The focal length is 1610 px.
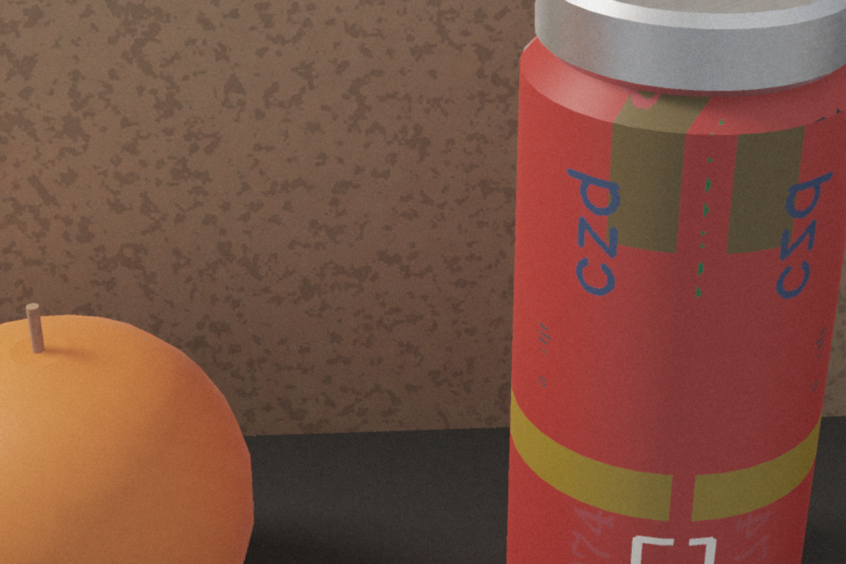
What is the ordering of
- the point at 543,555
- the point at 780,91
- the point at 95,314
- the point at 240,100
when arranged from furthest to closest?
the point at 95,314 > the point at 240,100 > the point at 543,555 > the point at 780,91

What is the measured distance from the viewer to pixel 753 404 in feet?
0.996

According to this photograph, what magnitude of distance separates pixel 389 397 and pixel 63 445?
0.438 ft

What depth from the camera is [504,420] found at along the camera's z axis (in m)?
0.430

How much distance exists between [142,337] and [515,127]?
10.8 centimetres

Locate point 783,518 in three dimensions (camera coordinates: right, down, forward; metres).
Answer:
(0.073, 0.048, 0.325)

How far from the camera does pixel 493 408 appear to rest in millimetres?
428

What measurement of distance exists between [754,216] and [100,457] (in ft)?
0.427

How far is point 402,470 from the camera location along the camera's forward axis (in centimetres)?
41.4

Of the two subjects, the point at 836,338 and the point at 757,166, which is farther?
the point at 836,338

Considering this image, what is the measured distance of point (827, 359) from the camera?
1.044 ft

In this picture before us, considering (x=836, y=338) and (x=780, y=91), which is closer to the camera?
(x=780, y=91)

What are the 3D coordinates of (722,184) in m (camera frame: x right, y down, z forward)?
(0.052, -0.017, 0.279)

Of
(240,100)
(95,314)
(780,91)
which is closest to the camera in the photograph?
(780,91)

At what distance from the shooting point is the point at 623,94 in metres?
0.280

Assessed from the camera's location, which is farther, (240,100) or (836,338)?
(836,338)

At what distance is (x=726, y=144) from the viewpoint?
0.275m

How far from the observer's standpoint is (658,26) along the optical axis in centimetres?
27.0

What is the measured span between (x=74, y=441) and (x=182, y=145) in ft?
0.337

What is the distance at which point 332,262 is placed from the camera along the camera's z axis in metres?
0.404

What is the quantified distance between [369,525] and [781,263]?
0.474 ft

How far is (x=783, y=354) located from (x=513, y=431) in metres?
0.063

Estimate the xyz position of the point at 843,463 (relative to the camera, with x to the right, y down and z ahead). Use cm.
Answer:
(10.9, 4.7, 41.6)
